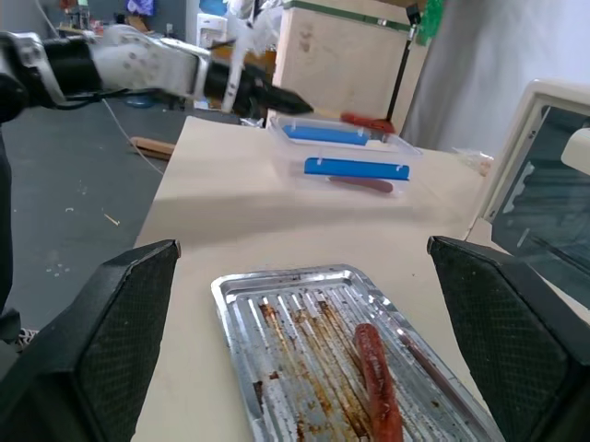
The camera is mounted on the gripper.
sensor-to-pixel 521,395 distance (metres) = 0.064
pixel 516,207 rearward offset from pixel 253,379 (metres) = 0.113
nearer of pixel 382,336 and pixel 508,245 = pixel 382,336
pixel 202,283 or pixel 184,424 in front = pixel 184,424
